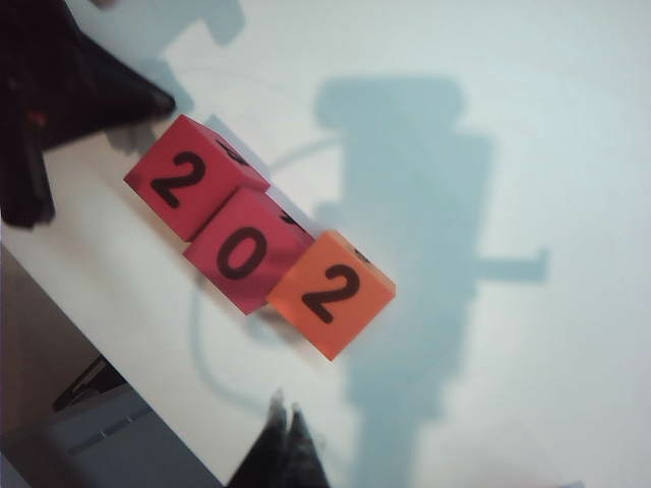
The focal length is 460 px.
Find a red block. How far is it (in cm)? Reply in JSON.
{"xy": [190, 172], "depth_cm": 25.3}
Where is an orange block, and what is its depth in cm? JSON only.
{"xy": [333, 292], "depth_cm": 24.3}
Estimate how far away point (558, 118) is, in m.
0.274
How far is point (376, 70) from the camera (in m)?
0.288
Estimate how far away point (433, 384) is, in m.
0.287
